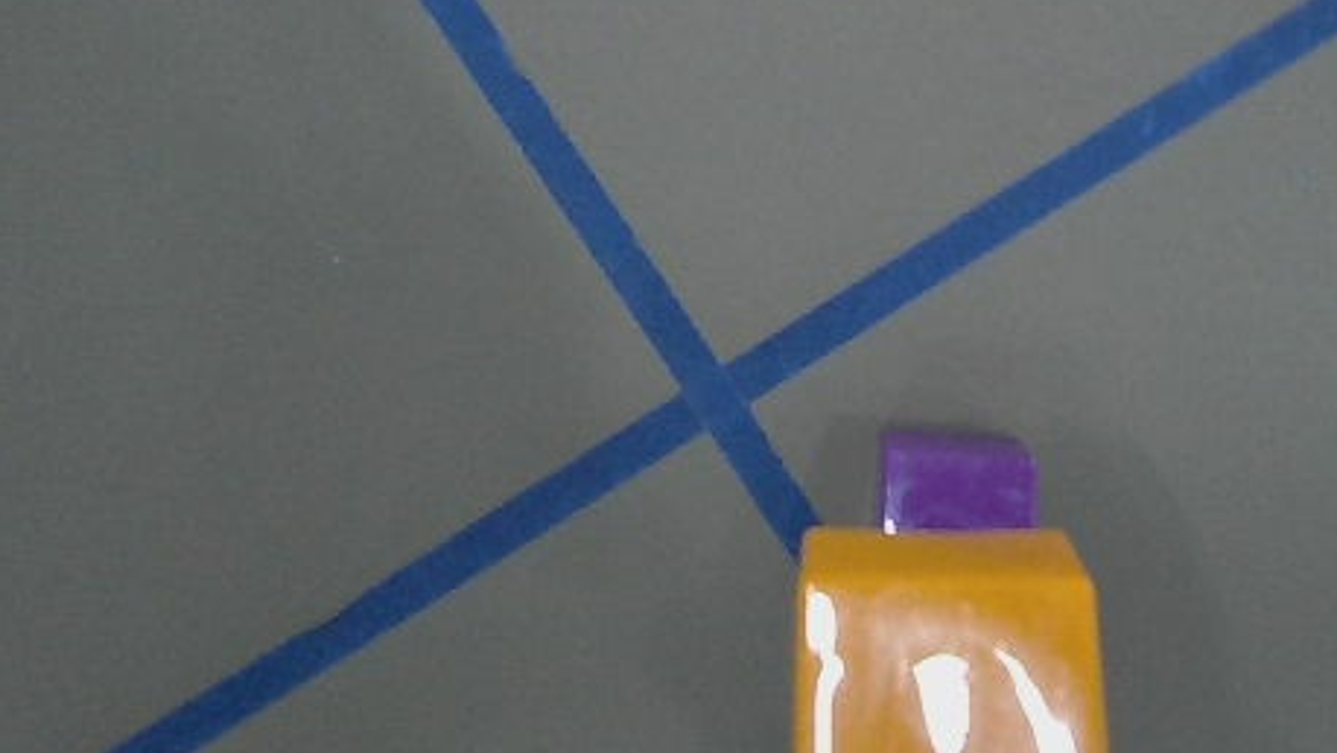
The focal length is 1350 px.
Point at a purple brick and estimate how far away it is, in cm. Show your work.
Location: (941, 480)
Edges: (883, 481), (1034, 481)
Size in the image = 1034 - 883 = 151 px
Physical size ~ 3.0 cm
Depth = focal length * physical size / size in the image = 1350 * 3.0 / 151 = 26.8 cm
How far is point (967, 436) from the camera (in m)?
0.289
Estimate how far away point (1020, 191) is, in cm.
28.8
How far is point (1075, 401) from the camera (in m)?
0.289
